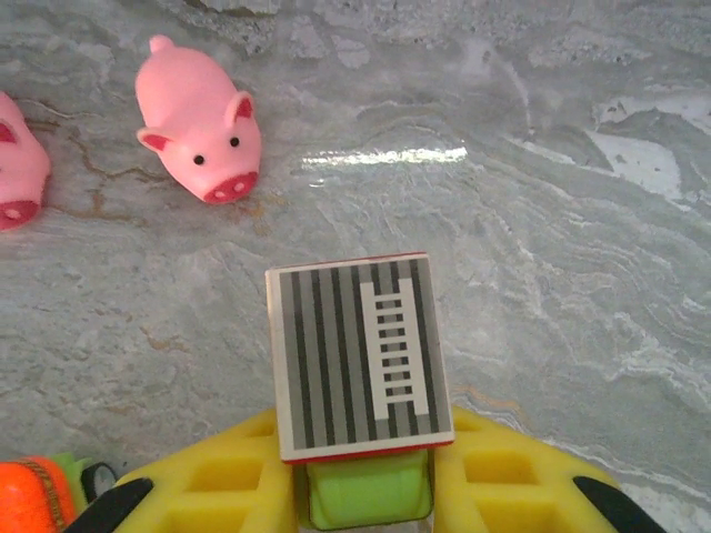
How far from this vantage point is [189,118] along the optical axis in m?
0.120

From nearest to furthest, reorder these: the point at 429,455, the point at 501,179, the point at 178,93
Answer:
1. the point at 429,455
2. the point at 178,93
3. the point at 501,179

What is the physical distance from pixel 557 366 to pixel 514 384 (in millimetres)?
15

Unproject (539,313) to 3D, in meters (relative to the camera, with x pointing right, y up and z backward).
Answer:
(0.057, -0.015, -0.136)

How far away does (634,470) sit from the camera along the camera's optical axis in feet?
0.408

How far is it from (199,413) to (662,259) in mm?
154

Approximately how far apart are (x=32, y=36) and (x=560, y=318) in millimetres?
208

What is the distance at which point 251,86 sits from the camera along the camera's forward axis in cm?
15.4

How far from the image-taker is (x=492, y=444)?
2.87 inches

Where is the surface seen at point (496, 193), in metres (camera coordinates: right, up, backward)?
(0.047, 0.025, -0.146)

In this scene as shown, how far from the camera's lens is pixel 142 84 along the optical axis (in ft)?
0.418

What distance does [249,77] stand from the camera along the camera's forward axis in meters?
0.155

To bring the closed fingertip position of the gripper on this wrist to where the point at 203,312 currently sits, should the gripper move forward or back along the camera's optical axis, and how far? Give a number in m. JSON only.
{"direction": "forward", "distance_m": 0.038}

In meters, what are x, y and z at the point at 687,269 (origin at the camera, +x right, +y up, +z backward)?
(0.109, -0.001, -0.142)

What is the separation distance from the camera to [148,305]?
0.432 ft

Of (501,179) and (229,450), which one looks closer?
(229,450)

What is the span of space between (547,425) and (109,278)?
14.0 cm

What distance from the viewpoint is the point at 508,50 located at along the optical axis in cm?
16.2

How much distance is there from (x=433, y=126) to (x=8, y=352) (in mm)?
152

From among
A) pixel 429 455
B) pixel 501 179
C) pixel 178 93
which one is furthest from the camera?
pixel 501 179

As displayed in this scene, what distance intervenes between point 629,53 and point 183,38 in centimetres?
16.8

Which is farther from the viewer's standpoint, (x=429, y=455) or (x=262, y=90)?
(x=262, y=90)

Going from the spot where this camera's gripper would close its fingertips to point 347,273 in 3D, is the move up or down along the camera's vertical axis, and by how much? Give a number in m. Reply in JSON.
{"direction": "up", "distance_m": 0.034}

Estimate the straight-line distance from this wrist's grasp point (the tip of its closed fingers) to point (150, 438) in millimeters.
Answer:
67

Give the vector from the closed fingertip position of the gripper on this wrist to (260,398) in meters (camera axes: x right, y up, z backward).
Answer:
(-0.029, -0.003, -0.032)

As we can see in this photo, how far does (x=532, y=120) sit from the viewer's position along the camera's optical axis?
0.506ft

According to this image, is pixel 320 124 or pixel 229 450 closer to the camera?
pixel 229 450
